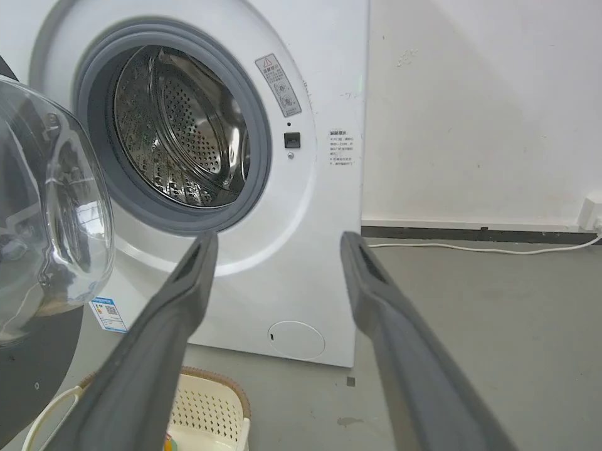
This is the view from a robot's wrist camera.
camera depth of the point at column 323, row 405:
0.59 meters
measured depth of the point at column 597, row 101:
0.79 meters
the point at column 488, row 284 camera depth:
0.85 meters
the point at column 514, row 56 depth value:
0.77 meters
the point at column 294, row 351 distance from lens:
0.62 meters
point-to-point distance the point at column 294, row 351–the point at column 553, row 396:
0.48 meters
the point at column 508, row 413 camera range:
0.56 meters
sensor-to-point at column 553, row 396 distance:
0.58 meters
